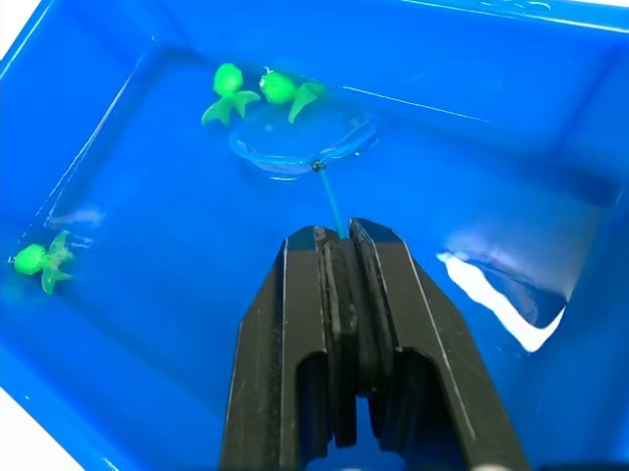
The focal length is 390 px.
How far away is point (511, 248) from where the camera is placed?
0.491 ft

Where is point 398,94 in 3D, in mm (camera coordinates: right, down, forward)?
(38, -63, 176)

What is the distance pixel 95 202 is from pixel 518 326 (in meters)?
0.223

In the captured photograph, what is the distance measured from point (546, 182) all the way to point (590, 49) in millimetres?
52

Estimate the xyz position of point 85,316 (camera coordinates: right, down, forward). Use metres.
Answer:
(-0.116, 0.042, 0.193)

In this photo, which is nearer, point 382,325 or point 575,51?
point 382,325

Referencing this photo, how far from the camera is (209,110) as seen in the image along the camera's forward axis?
0.214 metres

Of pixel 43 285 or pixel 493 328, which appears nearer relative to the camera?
pixel 493 328

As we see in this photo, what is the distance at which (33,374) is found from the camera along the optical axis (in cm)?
12.2

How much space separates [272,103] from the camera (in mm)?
201

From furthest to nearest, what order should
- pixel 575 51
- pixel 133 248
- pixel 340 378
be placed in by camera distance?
1. pixel 133 248
2. pixel 575 51
3. pixel 340 378

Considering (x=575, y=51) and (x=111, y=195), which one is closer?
(x=575, y=51)

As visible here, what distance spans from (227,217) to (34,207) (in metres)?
0.124

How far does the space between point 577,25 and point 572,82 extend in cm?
2.1

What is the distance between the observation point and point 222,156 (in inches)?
7.97

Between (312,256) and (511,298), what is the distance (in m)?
0.106

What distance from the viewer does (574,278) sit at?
14.0cm

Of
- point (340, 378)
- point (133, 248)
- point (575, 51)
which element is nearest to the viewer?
point (340, 378)

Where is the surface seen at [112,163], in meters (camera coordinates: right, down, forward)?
(-0.121, -0.041, 0.228)

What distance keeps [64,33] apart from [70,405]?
19.2 centimetres

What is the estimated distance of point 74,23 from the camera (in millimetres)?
205

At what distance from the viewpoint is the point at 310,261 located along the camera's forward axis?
0.071 meters

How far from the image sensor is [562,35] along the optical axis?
0.386ft
